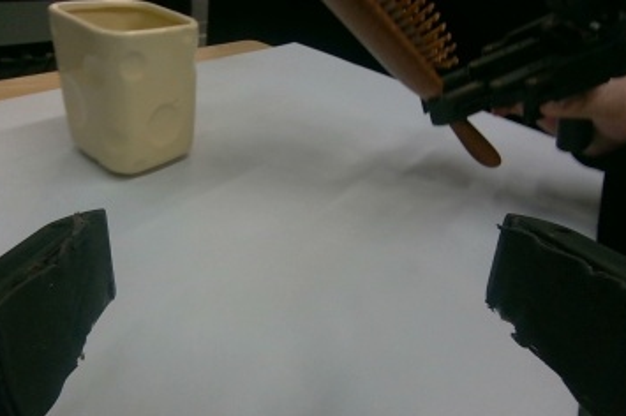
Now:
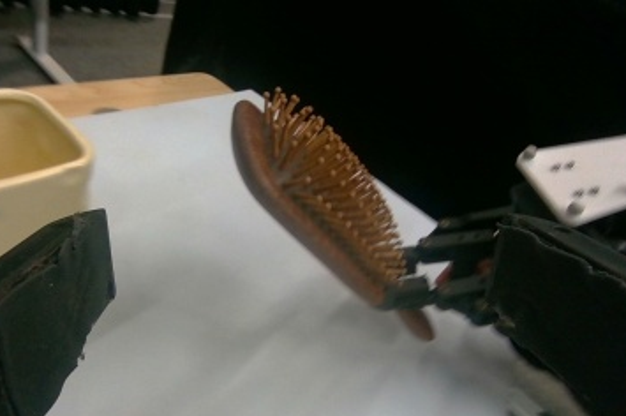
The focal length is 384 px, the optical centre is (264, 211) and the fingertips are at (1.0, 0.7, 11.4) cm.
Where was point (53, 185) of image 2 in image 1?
[175, 41]
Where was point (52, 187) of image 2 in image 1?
[175, 42]
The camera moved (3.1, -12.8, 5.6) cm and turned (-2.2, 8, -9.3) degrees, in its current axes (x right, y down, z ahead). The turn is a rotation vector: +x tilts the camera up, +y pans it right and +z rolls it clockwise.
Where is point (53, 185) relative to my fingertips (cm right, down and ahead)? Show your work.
Match in image 1: (175, 41)
Lens distortion: small
Without the rotation = (175, 41) rotated by (2.2, -8, 9.3) degrees = (146, -1)
Disparity in y = -1 - 185 = -186 px
Pixels from centre = -1 - 211 = -212 px
Depth = (focal length · move down - pixels from centre · move ahead) / disparity = (384 · (-12.8) - (-212) · 5.6) / (-186) = (-4915.2 - (-1187.2)) / (-186) = -3728 / (-186) = 20.0 cm
Right of the camera = (x - centre x) · depth / focal length = (53 - 264) · 20.0 / 384 = -11.0 cm
Down from the camera = (y - centre y) · depth / focal length = (185 - 211) · 20.0 / 384 = -1.4 cm
Offset = (right, down, depth) - fingertips = (-11.0, -1.4, 20.0) - (1.0, 0.7, 11.4) = (-12.0, -2.1, 8.6) cm
Between the fingers? no
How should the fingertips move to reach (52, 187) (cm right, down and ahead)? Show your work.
Match in image 1: (175, 42)
Lens distortion: small
Without the rotation = (175, 42) rotated by (2.2, -8, 9.3) degrees = (146, 0)
Disparity in y = 0 - 187 = -187 px
Pixels from centre = 0 - 211 = -211 px
Depth = (focal length · move down - pixels from centre · move ahead) / disparity = (384 · (-12.8) - (-211) · 5.6) / (-187) = (-4915.2 - (-1181.6)) / (-187) = -3733.6 / (-187) = 20.0 cm
Right of the camera ≈ -11.2 cm
Down from the camera ≈ -1.3 cm
Offset = (right, down, depth) - fingertips = (-11.2, -1.3, 20.0) - (1.0, 0.7, 11.4) = (-12.2, -2.0, 8.6) cm
Between the fingers? no
